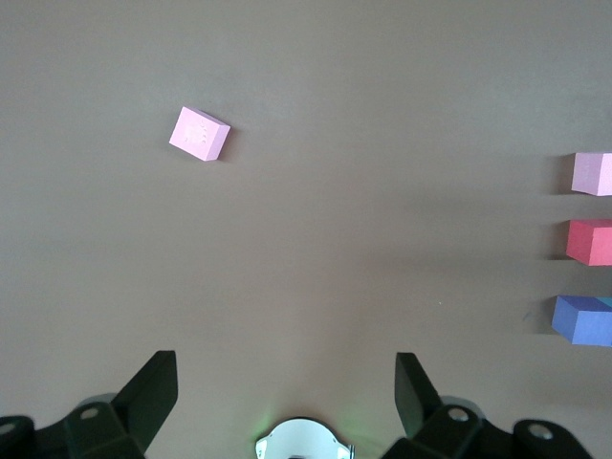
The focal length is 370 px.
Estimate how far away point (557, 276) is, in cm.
62.9
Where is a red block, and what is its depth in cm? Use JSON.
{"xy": [589, 241], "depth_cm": 55.9}
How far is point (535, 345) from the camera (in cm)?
66.0
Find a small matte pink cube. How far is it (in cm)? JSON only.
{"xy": [198, 134], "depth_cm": 55.8}
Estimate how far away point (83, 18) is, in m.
0.587
